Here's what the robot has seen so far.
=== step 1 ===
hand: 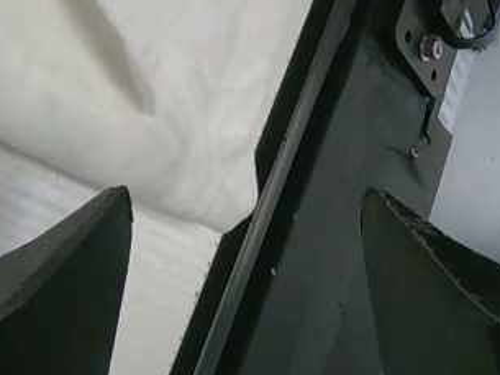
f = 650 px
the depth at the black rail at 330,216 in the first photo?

That's 0.291 m.

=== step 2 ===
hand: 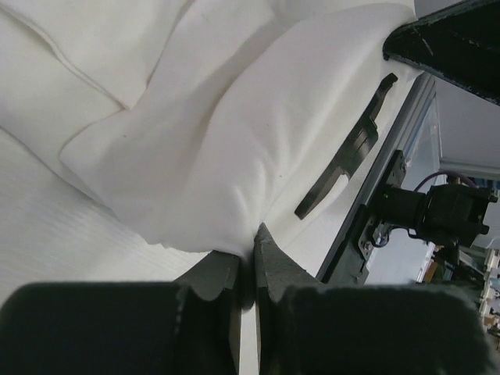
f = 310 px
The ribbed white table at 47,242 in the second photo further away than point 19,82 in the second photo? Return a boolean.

True

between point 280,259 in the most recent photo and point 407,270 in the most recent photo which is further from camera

Point 407,270 in the most recent photo is further.

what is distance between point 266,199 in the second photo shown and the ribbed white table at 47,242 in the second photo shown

Around 0.131 m.

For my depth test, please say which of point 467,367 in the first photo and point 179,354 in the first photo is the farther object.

My answer is point 179,354 in the first photo.

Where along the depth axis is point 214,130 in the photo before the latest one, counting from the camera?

The depth is 0.209 m.

